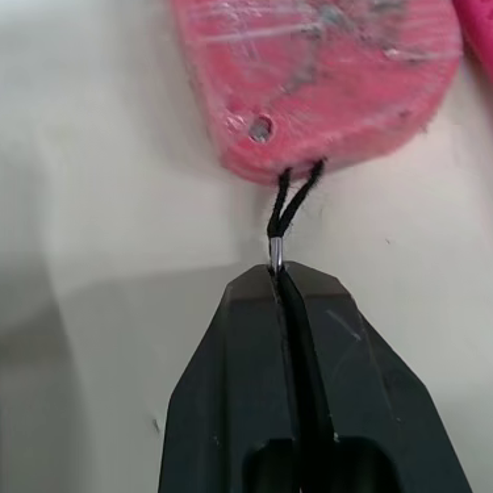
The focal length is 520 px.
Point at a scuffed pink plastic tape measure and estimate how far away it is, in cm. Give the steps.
Pixel: (320, 32)
Opposite edges: (189, 71), (451, 7)
Apparent size = √((451 - 189)² + (71 - 7)²) = 270 px
True size ≈ 5.7 cm
Distance = focal length × true size / apparent size = 520 × 5.7 / 270 = 11.0 cm
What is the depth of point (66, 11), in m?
0.13
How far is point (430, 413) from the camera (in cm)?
6.2
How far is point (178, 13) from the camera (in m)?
0.11
